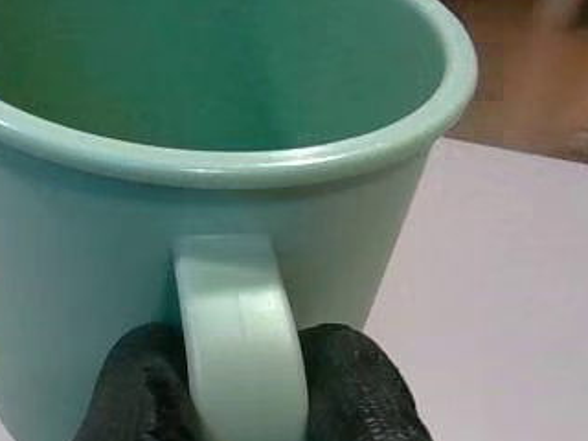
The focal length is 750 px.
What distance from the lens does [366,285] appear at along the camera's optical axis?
118mm

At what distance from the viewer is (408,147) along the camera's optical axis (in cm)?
9.3

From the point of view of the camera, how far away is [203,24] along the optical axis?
0.154 meters

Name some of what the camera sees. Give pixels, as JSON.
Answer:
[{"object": "mint-green mug", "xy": [180, 142]}]

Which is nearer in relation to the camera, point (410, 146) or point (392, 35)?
point (410, 146)

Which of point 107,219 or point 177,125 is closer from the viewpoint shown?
point 107,219

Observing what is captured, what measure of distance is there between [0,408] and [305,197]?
0.081 meters

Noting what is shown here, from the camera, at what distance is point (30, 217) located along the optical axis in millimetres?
92

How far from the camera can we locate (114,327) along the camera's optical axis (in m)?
0.100

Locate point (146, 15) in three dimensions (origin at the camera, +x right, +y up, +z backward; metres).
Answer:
(-0.030, 0.041, -0.151)

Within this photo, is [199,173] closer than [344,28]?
Yes

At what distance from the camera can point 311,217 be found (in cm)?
9.2

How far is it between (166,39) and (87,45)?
0.016 metres

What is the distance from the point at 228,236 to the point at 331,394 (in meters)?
0.024

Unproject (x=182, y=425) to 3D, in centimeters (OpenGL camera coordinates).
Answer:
(-1.0, -1.9, -6.7)

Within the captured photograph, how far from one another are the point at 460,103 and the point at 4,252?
0.065 m

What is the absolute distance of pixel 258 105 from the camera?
160 mm

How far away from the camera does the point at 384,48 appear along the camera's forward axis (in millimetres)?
134
